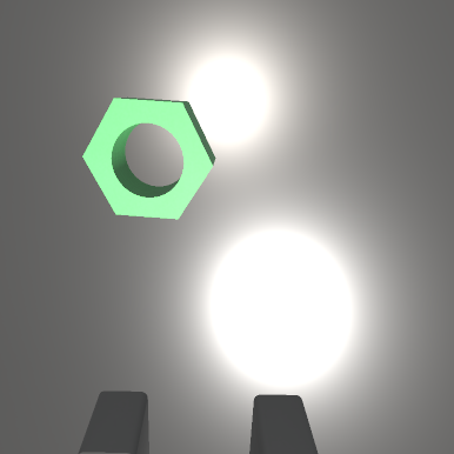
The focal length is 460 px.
**Question:** In order to align with the nut, should the arm translate left or right?
**Answer:** Left.

**Question:** Please estimate the fingertips' distance from the surface at <236, 92>.
**Answer:** 97 millimetres.

**Question:** Project the fingertip-to-nut vector onto the approach axis: how long is it?
**Answer:** 63 millimetres.

